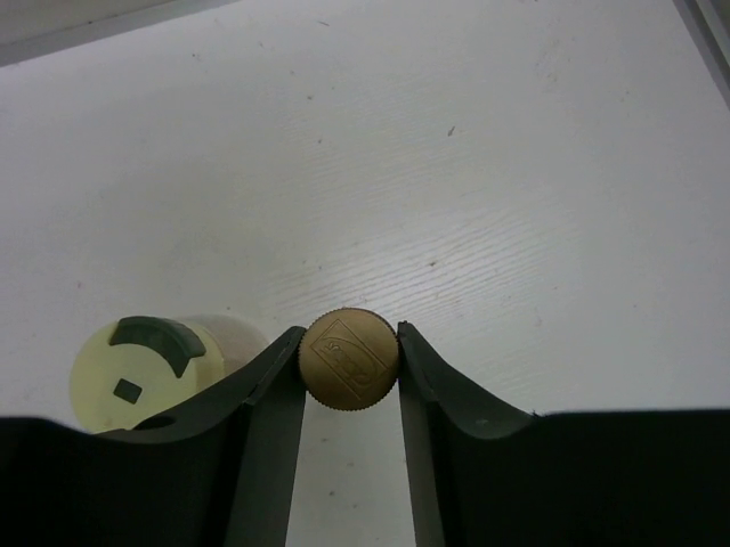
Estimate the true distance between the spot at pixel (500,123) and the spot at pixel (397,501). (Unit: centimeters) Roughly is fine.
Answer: 25 cm
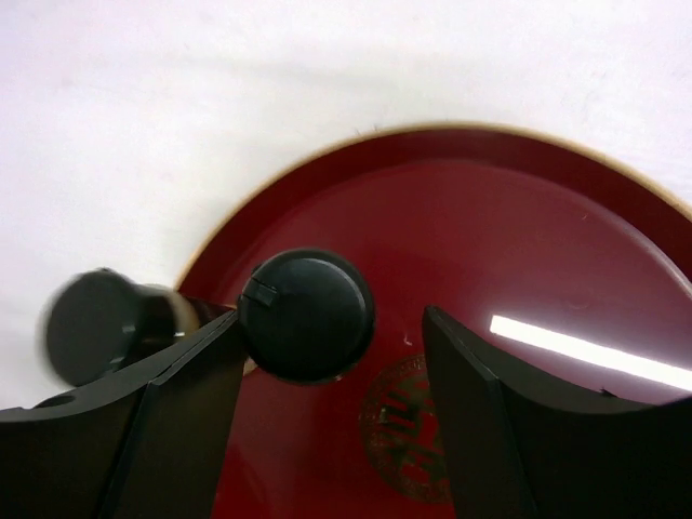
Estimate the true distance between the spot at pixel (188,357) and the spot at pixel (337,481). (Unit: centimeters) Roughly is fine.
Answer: 15 cm
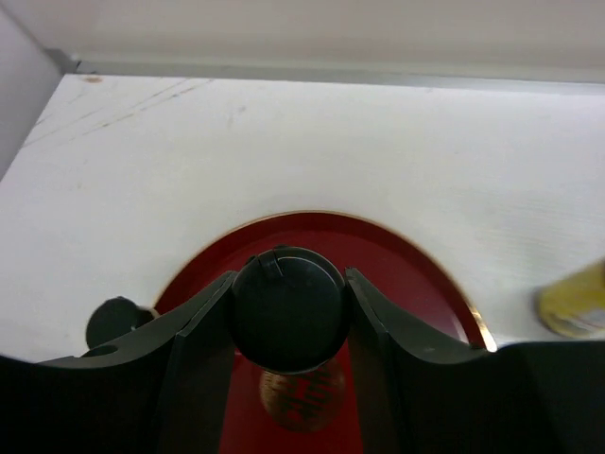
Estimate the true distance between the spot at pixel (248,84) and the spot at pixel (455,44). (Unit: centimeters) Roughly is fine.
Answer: 24 cm
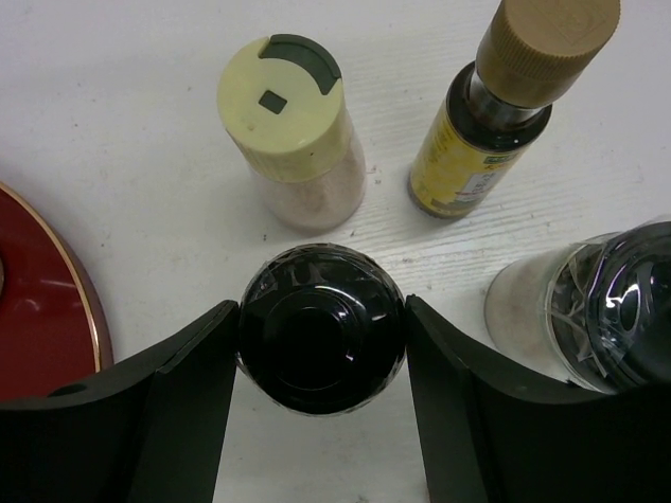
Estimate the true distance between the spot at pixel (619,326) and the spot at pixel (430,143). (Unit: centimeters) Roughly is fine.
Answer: 10 cm
